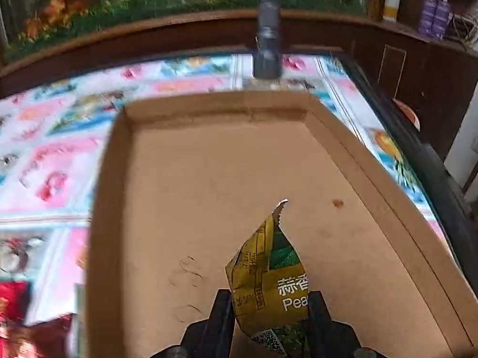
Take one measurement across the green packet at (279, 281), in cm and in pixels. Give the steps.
True size ≈ 3.0 cm
Opposite edges: (231, 291), (306, 276)
Size in the image = √((306 − 231)² + (291 − 276)²) = 76 px
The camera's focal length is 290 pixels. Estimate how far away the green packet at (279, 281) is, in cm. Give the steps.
Distance from the camera = focal length × true size / size in the image = 290 × 3.0 / 76 = 11.4 cm
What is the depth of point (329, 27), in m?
1.03
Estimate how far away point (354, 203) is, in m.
0.23
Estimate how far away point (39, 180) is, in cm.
26.0
